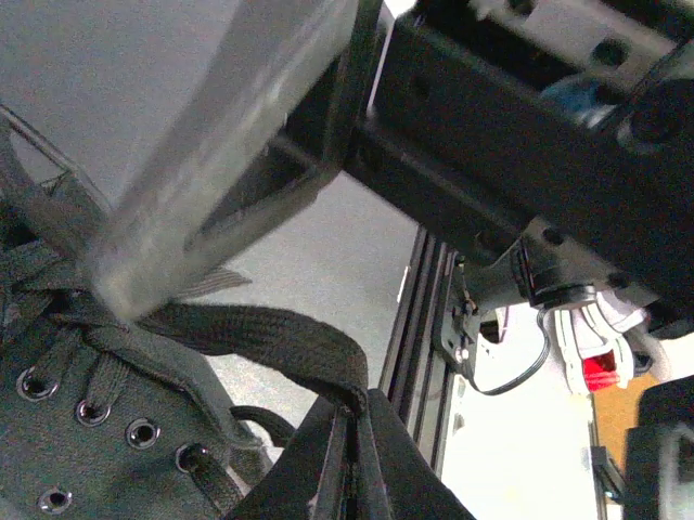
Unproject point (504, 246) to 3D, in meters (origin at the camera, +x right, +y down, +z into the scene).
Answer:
(0.040, -0.004, 0.109)

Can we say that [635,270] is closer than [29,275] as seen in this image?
Yes

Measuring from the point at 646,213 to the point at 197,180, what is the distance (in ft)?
0.293

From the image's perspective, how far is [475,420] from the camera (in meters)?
0.413

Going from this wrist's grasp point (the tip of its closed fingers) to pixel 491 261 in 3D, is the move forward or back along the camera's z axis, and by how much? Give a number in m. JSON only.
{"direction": "forward", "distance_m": 0.019}

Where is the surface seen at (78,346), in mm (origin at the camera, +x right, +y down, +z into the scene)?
(-81, 25, 127)

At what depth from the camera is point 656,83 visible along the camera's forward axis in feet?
0.229

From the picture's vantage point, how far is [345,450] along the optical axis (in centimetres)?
6.8

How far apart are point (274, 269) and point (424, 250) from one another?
20.1 centimetres

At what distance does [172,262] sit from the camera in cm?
6.9

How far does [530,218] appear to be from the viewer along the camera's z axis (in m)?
0.105

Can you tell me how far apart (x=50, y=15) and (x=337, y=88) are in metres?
0.188

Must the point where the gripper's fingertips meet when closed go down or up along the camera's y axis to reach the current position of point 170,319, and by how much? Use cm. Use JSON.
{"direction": "up", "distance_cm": 2.2}

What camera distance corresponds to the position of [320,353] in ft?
0.287

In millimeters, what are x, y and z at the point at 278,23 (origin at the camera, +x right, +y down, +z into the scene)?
(-10, -35, 62)

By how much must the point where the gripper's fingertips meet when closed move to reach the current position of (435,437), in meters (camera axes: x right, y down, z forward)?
(0.071, 0.110, 0.255)

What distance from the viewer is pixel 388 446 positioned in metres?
0.064

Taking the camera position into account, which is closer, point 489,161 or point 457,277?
point 489,161

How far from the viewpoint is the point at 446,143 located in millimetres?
104

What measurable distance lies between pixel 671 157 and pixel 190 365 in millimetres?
150

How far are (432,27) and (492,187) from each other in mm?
40

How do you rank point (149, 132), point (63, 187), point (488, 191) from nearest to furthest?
point (488, 191) → point (63, 187) → point (149, 132)

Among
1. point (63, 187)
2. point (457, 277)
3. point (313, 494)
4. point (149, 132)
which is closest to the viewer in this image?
point (313, 494)

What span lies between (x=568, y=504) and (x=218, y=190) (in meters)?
0.677

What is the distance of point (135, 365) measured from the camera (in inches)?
5.30

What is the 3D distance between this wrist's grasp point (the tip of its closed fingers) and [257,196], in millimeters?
51

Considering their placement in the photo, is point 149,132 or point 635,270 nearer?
point 635,270
